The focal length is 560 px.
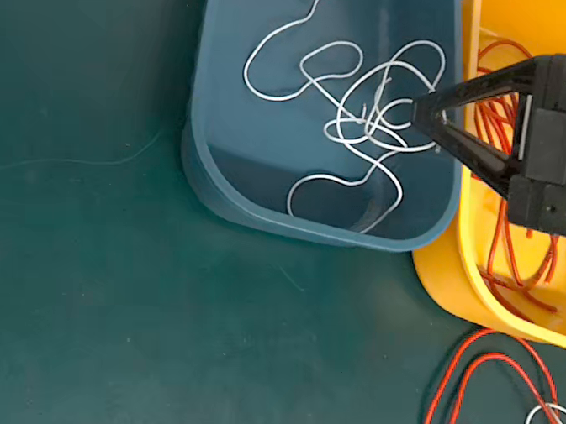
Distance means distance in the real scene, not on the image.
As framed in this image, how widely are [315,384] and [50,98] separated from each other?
0.214 metres

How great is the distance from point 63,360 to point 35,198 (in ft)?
0.257

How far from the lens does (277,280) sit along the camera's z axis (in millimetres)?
340

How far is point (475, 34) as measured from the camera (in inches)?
14.30

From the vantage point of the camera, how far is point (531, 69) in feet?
0.801

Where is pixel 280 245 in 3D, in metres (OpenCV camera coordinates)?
(-0.002, 0.017, 0.345)

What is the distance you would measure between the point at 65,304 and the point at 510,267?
0.300 meters

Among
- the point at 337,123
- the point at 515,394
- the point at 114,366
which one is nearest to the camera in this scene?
the point at 114,366

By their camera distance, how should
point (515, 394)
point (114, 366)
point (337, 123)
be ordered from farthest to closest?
1. point (515, 394)
2. point (337, 123)
3. point (114, 366)

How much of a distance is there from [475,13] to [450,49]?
1.29 inches

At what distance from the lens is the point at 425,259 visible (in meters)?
0.368

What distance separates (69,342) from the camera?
0.941 feet

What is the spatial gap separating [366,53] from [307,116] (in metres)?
0.071

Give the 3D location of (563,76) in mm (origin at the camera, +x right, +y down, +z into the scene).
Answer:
(110, -51, 223)

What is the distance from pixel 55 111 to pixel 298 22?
16.9cm

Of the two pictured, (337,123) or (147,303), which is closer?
(147,303)

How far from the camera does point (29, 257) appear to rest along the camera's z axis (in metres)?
0.285

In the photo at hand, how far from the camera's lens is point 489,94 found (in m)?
0.263

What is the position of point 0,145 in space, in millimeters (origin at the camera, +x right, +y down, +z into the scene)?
(-149, -34, 288)

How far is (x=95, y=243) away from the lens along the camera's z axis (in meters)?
0.300

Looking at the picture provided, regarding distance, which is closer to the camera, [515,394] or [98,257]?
[98,257]

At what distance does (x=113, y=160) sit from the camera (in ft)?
1.019

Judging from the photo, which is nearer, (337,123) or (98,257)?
(98,257)
